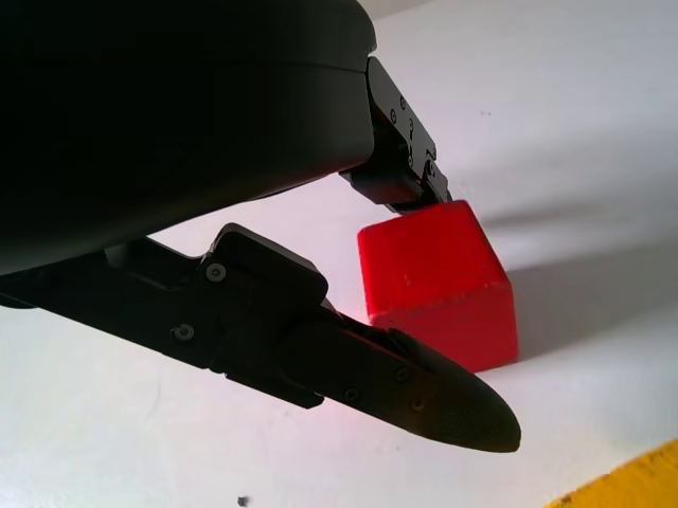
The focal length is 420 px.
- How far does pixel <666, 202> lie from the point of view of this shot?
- 197 millimeters.
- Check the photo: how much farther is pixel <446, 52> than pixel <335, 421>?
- 218 millimeters.
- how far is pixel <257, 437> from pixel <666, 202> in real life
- 219 millimeters.
